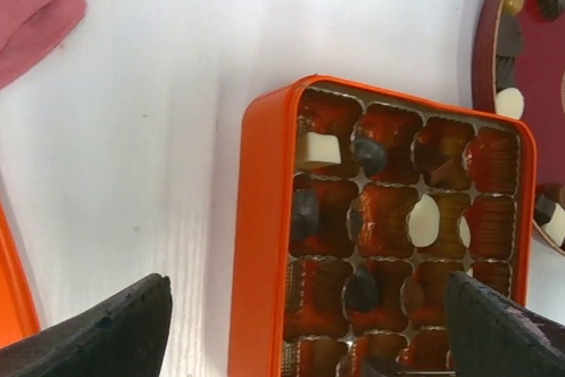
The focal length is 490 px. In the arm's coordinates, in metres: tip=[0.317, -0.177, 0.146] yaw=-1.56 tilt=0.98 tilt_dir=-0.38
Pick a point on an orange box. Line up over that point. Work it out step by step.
Orange box: at (459, 152)
Spot straight below the gripper: (184, 254)
Error right in the image ~ 0.165 m
Error up in the image ~ 0.060 m
Image right, in the arm's axes = (cos(yaw), sin(yaw)) = (cos(-1.56), sin(-1.56)) = (0.011, -1.000)
Image up, in the arm's axes = (-sin(yaw), cos(yaw)) = (1.000, 0.011)
Move = error right * image right + error up * image up = 0.165 * (0.011, -1.000) + 0.060 * (1.000, 0.011) = (0.062, -0.164) m
Target = tip + move = (0.317, -0.177) + (0.062, -0.164) = (0.379, -0.341) m
Distance to move = sqrt(0.062**2 + (-0.164)**2) = 0.175 m
Lined up already (within 0.02 m)? 0.175 >= 0.02, so no
